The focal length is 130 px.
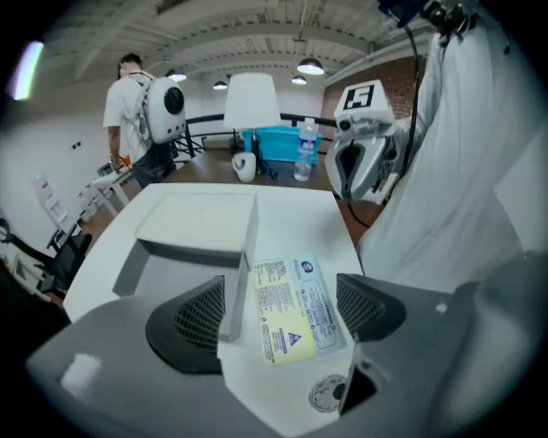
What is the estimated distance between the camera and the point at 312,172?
0.582 m

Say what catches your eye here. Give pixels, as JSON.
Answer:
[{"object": "tissue pack", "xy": [291, 312]}]

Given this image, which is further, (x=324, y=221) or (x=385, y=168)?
(x=324, y=221)

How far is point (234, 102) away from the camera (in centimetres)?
33.6

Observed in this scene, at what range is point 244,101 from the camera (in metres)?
0.332

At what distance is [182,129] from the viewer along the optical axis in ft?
2.238

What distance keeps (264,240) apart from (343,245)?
0.192 m

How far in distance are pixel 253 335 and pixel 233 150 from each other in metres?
0.913

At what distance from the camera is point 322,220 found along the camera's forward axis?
34.9cm

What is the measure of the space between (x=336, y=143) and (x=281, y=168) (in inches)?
16.42

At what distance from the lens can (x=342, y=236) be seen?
0.310 metres

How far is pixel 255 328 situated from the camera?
0.523 ft

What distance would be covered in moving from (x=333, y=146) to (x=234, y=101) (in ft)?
1.258

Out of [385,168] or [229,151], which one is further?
[229,151]

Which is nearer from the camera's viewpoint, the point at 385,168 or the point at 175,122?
the point at 385,168

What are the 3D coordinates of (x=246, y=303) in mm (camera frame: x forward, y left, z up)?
(188, 49, -142)

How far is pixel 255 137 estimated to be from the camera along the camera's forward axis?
47.7cm

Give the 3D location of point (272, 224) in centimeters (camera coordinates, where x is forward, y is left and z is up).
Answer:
(32.8, 0.8, -1.8)
